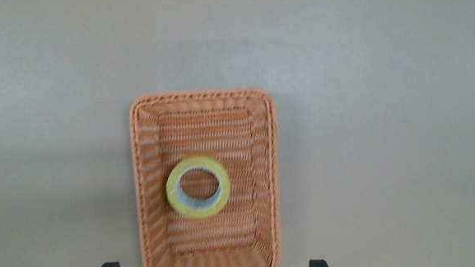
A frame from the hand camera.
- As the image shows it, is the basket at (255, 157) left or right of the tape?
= right
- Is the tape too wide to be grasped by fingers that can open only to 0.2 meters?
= Nope.
